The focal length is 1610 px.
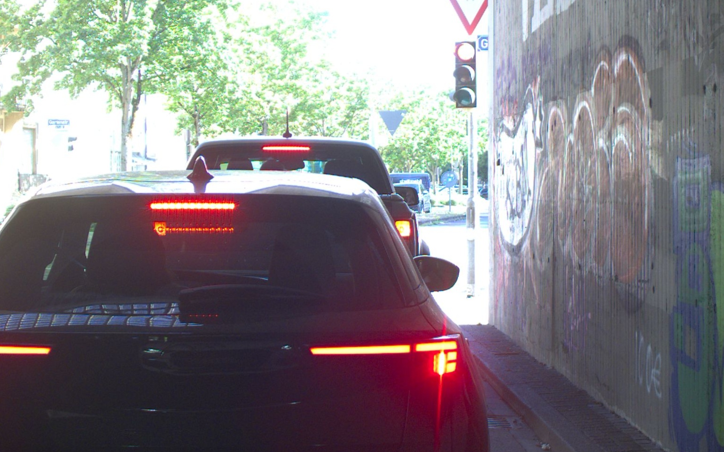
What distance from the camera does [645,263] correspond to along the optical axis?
912 centimetres

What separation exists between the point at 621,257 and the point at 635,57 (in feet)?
4.16

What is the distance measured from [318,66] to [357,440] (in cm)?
7393

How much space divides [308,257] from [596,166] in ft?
20.6

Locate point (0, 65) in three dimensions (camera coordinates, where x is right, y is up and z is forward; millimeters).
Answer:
(-14012, 6202, 62177)

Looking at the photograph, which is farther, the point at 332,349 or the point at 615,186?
the point at 615,186

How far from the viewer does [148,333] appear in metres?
4.37

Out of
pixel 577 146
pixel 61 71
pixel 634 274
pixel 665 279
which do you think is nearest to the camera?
pixel 665 279

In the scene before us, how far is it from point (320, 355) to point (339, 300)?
345 mm

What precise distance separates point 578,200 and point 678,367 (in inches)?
127

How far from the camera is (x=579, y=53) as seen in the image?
1135 cm

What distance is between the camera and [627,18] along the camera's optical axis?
9657 millimetres

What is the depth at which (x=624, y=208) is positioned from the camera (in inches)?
385

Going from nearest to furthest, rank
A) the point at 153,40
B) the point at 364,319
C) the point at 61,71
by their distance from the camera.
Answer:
the point at 364,319 < the point at 153,40 < the point at 61,71

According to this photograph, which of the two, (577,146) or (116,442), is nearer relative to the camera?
(116,442)

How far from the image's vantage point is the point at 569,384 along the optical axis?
37.3 ft

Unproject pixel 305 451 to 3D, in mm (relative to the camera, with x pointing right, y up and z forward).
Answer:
(-152, -606, 4357)

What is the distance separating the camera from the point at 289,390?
14.8ft

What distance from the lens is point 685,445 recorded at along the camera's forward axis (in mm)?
8201

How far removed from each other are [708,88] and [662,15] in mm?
1149

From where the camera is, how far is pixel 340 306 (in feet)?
15.1

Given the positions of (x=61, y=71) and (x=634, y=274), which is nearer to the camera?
(x=634, y=274)

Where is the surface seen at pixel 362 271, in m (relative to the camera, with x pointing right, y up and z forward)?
(0.00, -0.13, 4.69)
